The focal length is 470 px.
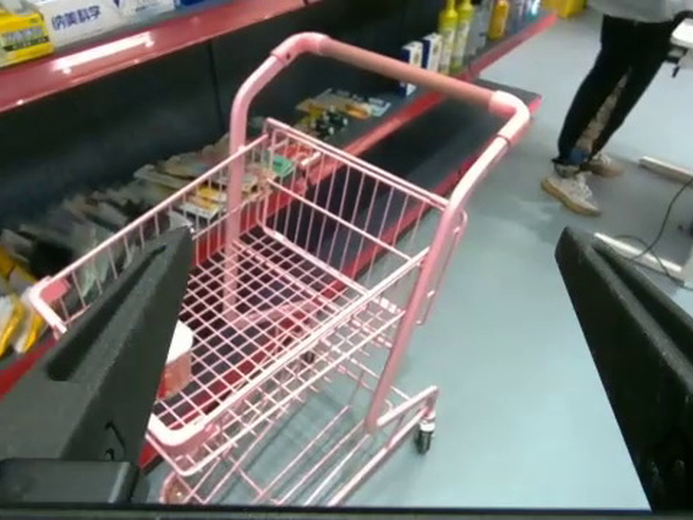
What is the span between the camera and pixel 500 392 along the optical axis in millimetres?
1292

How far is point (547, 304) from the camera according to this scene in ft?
4.92

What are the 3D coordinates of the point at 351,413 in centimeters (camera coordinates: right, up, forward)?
(1.0, -40.4, 123.0)

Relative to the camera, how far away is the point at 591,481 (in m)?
1.14

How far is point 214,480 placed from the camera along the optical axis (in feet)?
3.55

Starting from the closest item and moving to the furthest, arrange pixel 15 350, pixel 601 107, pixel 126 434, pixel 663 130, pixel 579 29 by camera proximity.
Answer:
pixel 126 434, pixel 15 350, pixel 601 107, pixel 663 130, pixel 579 29

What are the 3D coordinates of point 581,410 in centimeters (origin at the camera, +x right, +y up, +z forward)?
(62.5, -40.4, 126.6)

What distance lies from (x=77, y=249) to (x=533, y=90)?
90.05 inches

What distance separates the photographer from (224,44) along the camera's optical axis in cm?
108.9

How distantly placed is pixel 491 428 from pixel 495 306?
39.7 centimetres

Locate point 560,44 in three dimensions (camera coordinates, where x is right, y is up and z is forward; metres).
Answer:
(1.287, 1.302, 2.848)

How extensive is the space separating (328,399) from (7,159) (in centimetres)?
90.2

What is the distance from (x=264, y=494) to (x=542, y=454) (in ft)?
2.26

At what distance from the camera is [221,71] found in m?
1.12

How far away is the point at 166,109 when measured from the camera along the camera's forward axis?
3.450ft

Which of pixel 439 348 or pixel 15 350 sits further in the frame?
pixel 439 348

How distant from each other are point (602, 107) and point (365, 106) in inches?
34.11

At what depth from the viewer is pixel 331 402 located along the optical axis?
125.1 cm

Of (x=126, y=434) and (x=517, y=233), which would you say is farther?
(x=517, y=233)

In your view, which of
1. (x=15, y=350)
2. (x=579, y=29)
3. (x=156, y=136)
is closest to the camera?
(x=15, y=350)

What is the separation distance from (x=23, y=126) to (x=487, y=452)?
123.6cm

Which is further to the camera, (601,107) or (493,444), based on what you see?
(601,107)

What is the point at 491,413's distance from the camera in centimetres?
124.9
